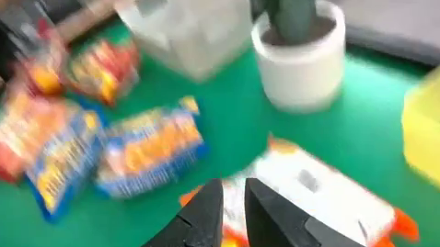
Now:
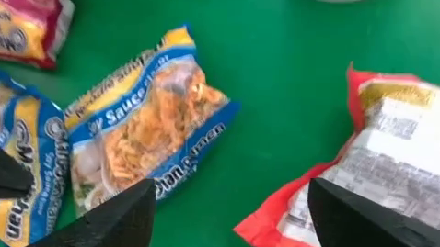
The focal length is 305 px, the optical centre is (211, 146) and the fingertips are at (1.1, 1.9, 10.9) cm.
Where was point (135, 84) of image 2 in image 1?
[155, 120]
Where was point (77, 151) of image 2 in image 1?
[110, 150]
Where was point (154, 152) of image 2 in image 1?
[152, 158]
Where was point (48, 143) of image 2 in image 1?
[95, 139]
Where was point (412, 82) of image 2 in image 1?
[293, 144]
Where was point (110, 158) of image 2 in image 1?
[127, 156]
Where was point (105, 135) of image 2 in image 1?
[129, 144]
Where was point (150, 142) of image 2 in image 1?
[152, 152]
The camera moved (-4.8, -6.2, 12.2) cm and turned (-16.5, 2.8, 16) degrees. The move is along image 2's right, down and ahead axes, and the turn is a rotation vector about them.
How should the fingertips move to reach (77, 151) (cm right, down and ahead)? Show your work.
In image 1: (110, 150)
Lens distortion: small
Without the rotation = (110, 150) rotated by (16.5, -2.8, -16) degrees = (83, 92)
Shift in y = 92 - 151 = -59 px
Pixels from centre = 92 - 146 = -54 px
Depth = (focal length · move down - pixels from centre · move ahead) / shift = (305 · (-6.2) - (-54) · 12.2) / (-59) = (-1891 - (-658.8)) / (-59) = -1232.2 / (-59) = 20.9 cm
Right of the camera = (x - centre x) · depth / focal length = (77 - 211) · 20.9 / 305 = -9.2 cm
Down from the camera = (y - centre y) · depth / focal length = (151 - 146) · 20.9 / 305 = 0.3 cm
From the fingertips = (right, down, depth) - fingertips = (-9.2, 0.3, 20.9) - (1.1, 1.9, 10.9) = (-10.3, -1.6, 10.0) cm
Would closing now pinch that exact spot? no
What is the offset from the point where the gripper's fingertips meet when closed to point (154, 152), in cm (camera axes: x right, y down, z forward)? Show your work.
In image 1: (152, 158)
Lens distortion: small
Without the rotation = (152, 158) rotated by (16.5, -2.8, -16) degrees = (128, 88)
Shift in y = 88 - 152 = -64 px
Pixels from centre = 88 - 146 = -58 px
Depth = (focal length · move down - pixels from centre · move ahead) / shift = (305 · (-6.2) - (-58) · 12.2) / (-64) = (-1891 - (-707.6)) / (-64) = -1183.4 / (-64) = 18.5 cm
Right of the camera = (x - centre x) · depth / focal length = (154 - 211) · 18.5 / 305 = -3.5 cm
Down from the camera = (y - centre y) · depth / focal length = (152 - 146) · 18.5 / 305 = 0.4 cm
From the fingertips = (right, down, depth) - fingertips = (-3.5, 0.4, 18.5) - (1.1, 1.9, 10.9) = (-4.6, -1.5, 7.6) cm
Would closing now pinch that exact spot? no
